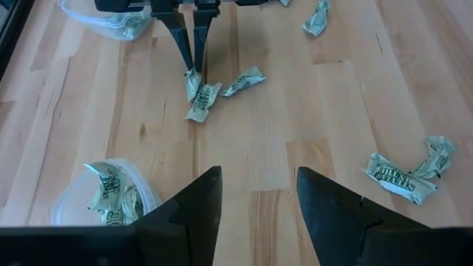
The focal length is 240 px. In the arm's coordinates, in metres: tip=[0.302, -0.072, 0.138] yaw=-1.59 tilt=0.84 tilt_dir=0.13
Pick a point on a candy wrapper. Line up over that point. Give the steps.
Candy wrapper: at (252, 77)
Spot straight below the gripper: (272, 219)
Gap right in the picture ~ -0.013 m
Gap up in the picture ~ 0.158 m
Picture right, in the arm's axes = (cos(yaw), sin(yaw)) = (cos(-1.59), sin(-1.59)) = (-0.019, -1.000)
Picture up, in the arm's axes = (-sin(yaw), cos(yaw)) = (1.000, -0.019)
Move = gap right * picture right + gap up * picture up = -0.013 * (-0.019, -1.000) + 0.158 * (1.000, -0.019) = (0.158, 0.010) m
New position = tip + move = (0.302, -0.072) + (0.158, 0.010) = (0.460, -0.062) m
Length of the move = sqrt(0.158**2 + 0.010**2) = 0.158 m
Lined up to begin with (within 0.02 m)? 0.158 >= 0.02, so no
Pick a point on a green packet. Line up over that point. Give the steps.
Green packet: at (400, 182)
Spot straight below the gripper: (272, 219)
Gap right in the picture ~ 0.113 m
Gap up in the picture ~ 0.026 m
Picture right, in the arm's axes = (cos(yaw), sin(yaw)) = (cos(-1.59), sin(-1.59)) = (-0.019, -1.000)
Picture up, in the arm's axes = (-sin(yaw), cos(yaw)) = (1.000, -0.019)
Move = gap right * picture right + gap up * picture up = 0.113 * (-0.019, -1.000) + 0.026 * (1.000, -0.019) = (0.024, -0.113) m
New position = tip + move = (0.302, -0.072) + (0.024, -0.113) = (0.326, -0.185) m
Length of the move = sqrt(0.024**2 + (-0.113)**2) = 0.116 m
Lined up to begin with (within 0.02 m)? 0.116 >= 0.02, so no
